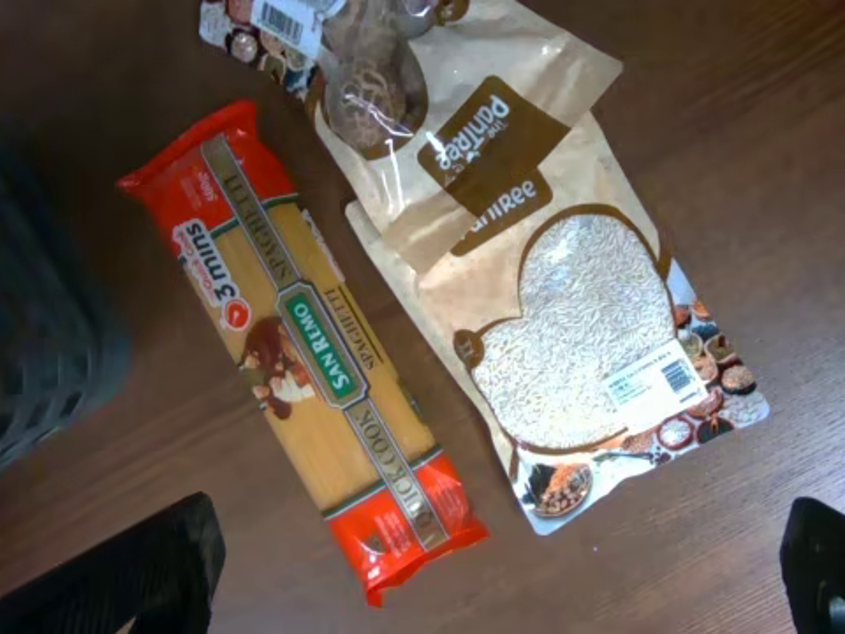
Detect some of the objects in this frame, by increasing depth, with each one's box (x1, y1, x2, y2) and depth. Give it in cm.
1. bag of white grains: [201, 0, 621, 252], 32.3 cm
2. bag of white grains: [347, 114, 769, 534], 33.0 cm
3. red pasta packet: [118, 102, 488, 608], 34.0 cm

